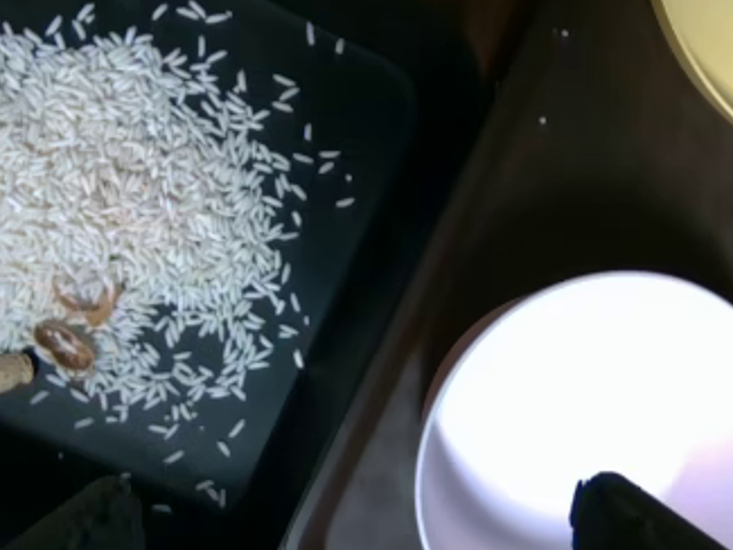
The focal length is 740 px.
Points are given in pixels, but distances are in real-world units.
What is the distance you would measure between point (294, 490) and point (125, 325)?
75mm

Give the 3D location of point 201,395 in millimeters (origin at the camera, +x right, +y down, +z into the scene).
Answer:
(-54, 39, 240)

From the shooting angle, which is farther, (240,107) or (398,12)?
(240,107)

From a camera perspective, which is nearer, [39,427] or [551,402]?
[39,427]

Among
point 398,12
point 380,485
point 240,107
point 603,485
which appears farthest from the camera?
point 380,485

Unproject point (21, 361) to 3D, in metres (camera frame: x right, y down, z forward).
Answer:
(-0.108, 0.027, 0.227)

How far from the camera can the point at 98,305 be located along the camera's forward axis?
8.95 inches

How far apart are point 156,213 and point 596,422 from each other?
164 mm

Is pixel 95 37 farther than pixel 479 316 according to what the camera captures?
No

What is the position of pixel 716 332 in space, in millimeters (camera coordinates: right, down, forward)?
(106, 17, 223)

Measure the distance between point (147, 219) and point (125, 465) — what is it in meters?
0.081

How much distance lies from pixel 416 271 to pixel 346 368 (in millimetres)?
43

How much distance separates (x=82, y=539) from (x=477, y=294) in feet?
0.600

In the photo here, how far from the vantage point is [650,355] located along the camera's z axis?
0.811ft

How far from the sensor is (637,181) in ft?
0.836

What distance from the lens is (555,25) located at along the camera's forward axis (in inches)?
9.62

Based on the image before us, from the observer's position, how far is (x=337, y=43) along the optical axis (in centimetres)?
23.5

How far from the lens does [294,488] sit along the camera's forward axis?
221 mm

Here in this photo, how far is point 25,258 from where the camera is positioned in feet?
0.731

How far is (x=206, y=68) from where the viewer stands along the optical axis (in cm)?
22.9

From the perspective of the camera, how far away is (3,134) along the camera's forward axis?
217 millimetres

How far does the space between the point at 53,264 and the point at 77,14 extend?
0.078 metres

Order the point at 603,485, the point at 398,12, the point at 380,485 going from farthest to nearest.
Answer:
the point at 380,485, the point at 398,12, the point at 603,485
